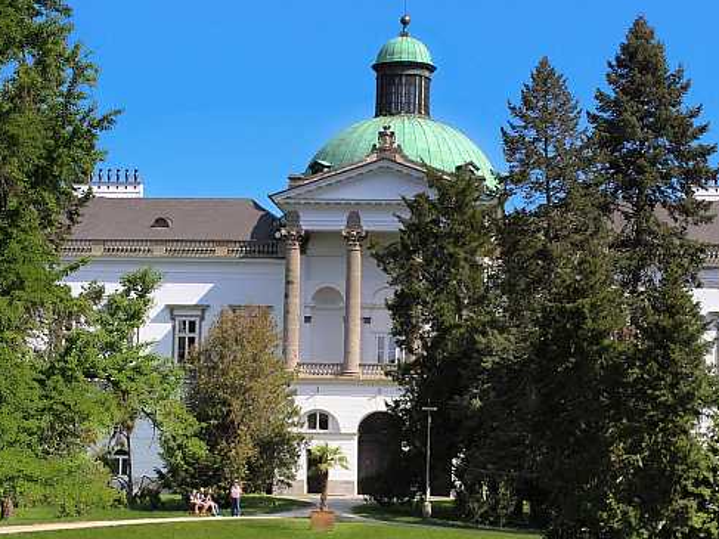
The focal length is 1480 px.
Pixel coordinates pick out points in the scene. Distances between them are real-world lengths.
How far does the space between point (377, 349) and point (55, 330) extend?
139 ft

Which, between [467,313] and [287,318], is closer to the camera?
[467,313]

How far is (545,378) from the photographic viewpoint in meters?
34.1

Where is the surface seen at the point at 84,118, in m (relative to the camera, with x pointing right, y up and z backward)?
(-5.05, 2.77, -27.14)

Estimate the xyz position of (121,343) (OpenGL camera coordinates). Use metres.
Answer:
(-4.40, -1.37, -27.36)

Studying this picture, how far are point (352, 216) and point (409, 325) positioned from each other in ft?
50.7

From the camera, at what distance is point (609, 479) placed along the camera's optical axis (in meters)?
31.2

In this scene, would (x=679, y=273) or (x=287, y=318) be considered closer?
(x=679, y=273)

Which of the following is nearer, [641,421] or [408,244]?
[641,421]

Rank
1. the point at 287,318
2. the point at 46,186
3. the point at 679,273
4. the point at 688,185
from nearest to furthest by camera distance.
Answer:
the point at 46,186
the point at 679,273
the point at 688,185
the point at 287,318

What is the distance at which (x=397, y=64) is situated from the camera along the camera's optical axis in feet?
261

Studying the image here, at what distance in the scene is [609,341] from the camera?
106 ft

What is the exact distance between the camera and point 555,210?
4717cm

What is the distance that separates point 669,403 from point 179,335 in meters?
45.9

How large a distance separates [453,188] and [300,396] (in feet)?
58.3

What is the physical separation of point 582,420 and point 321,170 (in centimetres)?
4284

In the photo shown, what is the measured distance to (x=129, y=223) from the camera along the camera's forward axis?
75.7m

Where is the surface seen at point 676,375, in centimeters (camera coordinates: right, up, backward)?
(654, -219, -3041)

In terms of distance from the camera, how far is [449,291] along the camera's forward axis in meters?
53.2

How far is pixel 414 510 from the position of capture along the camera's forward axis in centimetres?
5406

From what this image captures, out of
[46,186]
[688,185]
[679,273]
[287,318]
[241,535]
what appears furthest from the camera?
[287,318]

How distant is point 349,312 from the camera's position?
69940 mm

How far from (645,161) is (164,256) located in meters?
33.5
